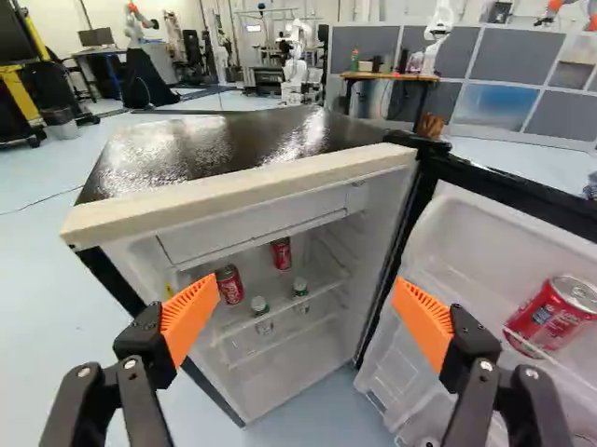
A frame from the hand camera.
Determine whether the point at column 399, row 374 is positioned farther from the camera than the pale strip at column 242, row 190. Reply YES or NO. YES
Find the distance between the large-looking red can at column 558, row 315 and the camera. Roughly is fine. 22 centimetres
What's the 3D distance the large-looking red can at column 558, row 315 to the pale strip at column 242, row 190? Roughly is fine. 36 centimetres
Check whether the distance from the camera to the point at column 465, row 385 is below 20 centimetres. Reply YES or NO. YES
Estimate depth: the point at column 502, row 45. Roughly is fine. 234 centimetres
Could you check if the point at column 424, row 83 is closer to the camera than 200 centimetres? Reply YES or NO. NO
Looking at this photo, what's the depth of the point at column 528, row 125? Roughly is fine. 270 centimetres
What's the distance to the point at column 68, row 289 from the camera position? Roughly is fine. 103 centimetres
